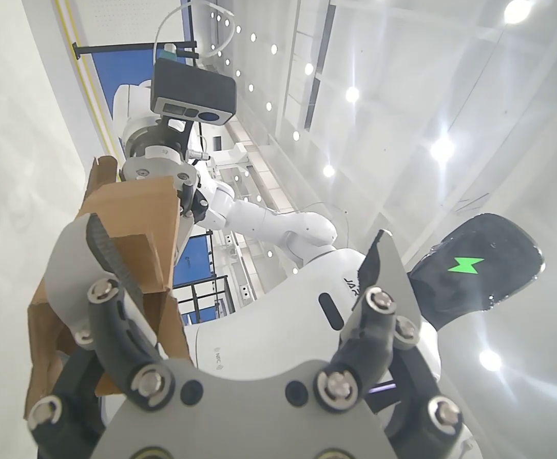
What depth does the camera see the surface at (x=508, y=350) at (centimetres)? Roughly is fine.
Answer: Approximately 349 cm.
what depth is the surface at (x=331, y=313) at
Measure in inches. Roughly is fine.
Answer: 18 in, roughly.
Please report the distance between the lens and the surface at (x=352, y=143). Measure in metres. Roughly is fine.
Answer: I'd estimate 4.89 m.
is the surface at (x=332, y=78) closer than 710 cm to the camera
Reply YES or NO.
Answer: YES
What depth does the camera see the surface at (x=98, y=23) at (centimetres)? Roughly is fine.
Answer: Around 189 cm.
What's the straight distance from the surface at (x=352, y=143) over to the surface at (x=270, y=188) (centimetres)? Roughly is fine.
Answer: Around 263 cm.
